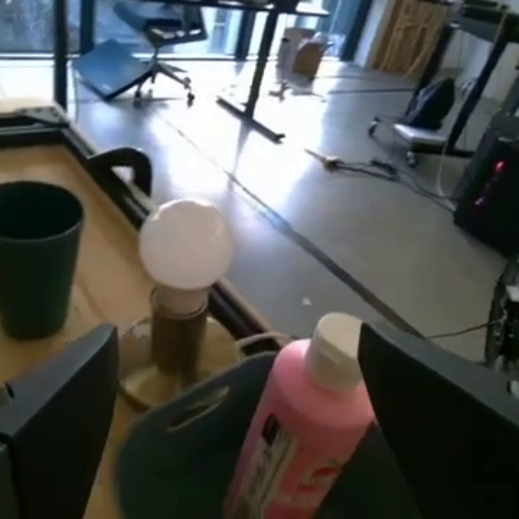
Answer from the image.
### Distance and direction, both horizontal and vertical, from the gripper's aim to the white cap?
Right: 4.1 cm, then down: 5.1 cm

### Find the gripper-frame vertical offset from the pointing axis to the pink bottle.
Down: 7.3 cm

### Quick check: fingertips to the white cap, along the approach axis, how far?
Roughly 6.9 cm

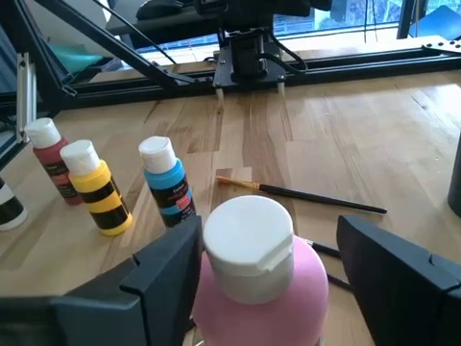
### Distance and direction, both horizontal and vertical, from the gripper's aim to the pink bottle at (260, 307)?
Left: 0.6 cm, then down: 1.7 cm

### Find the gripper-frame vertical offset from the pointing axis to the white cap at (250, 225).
Up: 0.9 cm

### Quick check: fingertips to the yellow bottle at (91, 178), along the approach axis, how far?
Roughly 15.9 cm

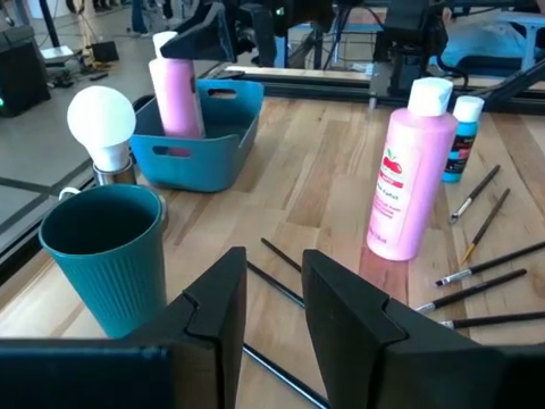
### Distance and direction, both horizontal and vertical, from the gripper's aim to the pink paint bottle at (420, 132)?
Right: 12.1 cm, then up: 1.5 cm

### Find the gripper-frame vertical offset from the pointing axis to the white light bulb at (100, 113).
Up: 2.4 cm

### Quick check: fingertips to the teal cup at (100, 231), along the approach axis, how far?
Roughly 17.0 cm

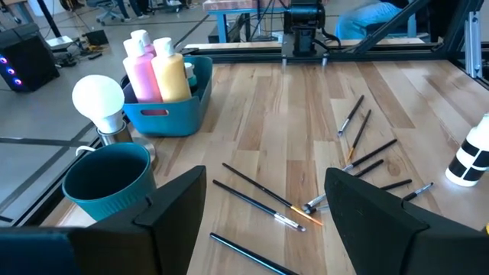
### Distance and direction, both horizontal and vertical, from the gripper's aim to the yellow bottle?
Left: 13.0 cm, then up: 3.0 cm

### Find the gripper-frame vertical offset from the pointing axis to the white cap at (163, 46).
Up: 6.0 cm

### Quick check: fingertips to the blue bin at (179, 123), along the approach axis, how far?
Roughly 31.2 cm

